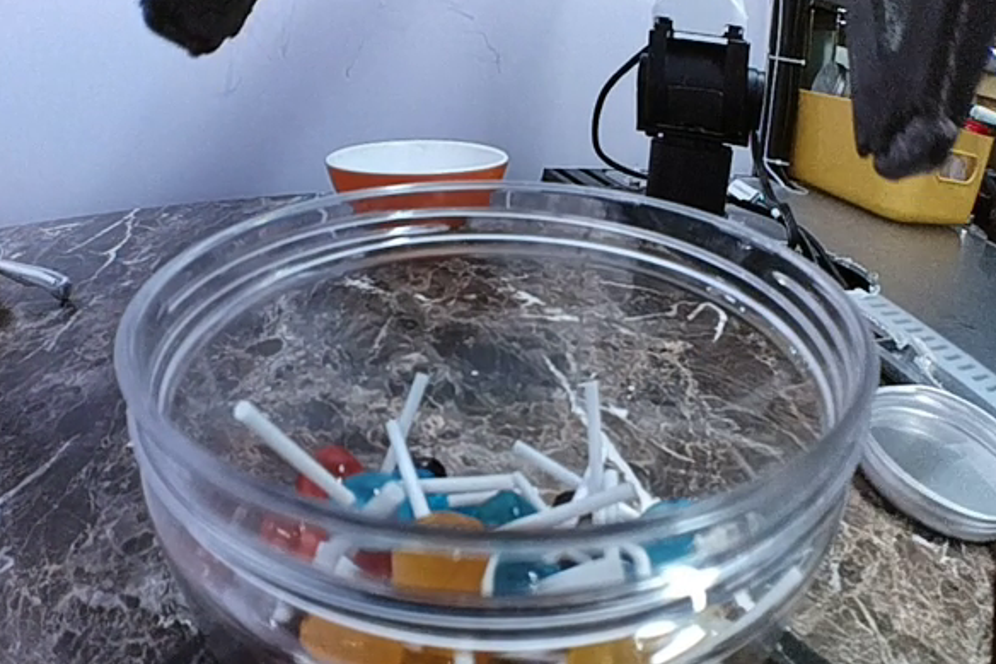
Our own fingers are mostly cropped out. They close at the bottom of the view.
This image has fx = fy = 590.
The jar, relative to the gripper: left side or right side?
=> Right.
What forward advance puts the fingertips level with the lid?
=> Approx. 7.9 cm.
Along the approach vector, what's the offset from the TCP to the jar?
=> Approx. 14.3 cm.
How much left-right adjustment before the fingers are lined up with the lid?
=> 18.1 cm to the right.
